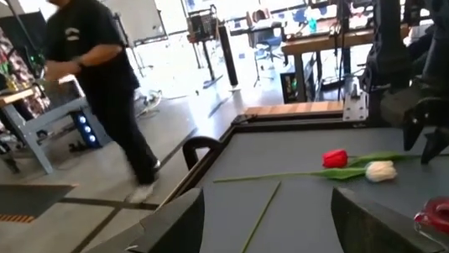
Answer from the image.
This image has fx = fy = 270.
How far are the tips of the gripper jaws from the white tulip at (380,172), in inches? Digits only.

15.5

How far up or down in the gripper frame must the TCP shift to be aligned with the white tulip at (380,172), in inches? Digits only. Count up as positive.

-4.9

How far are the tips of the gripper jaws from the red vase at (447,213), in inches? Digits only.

7.5

